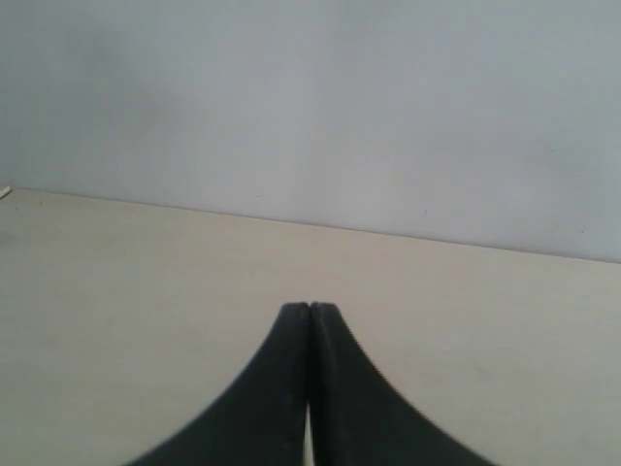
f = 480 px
Input: Can you estimate how far the spot at (180, 395) is from the spot at (226, 63)?
A. 38.4cm
B. 24.5cm
C. 60.2cm
Output: A.
Input: The spot at (451, 442): less than 9cm from camera?
A. No
B. Yes
Output: B.
Input: What is the true 3D distance from the spot at (438, 71) to the spot at (316, 187)?
A. 21.8cm
B. 43.5cm
C. 30.8cm
Output: A.
